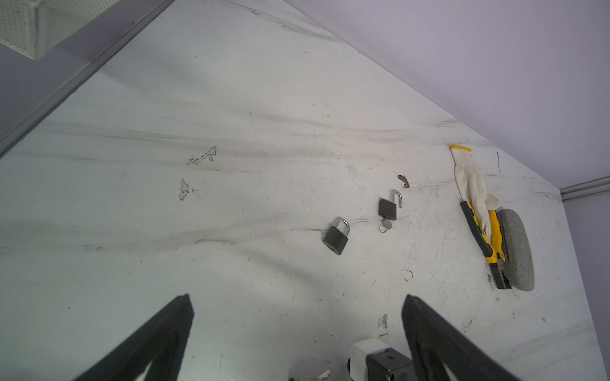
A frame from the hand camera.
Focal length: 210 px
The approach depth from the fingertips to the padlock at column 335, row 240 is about 19.7 cm.
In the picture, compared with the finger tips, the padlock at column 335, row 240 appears higher.
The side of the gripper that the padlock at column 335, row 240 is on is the right.
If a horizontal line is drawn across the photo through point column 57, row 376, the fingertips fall above it.
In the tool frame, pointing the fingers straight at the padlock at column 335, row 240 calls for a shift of 5.8 cm right and 12.6 cm down.
